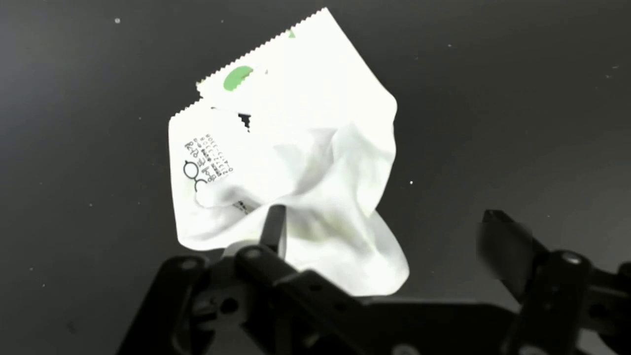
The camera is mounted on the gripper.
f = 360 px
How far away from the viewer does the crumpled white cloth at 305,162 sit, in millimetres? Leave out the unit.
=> 207
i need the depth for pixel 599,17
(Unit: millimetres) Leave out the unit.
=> 216
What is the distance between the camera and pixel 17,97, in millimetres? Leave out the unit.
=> 203
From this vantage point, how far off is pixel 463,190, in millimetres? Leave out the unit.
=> 249
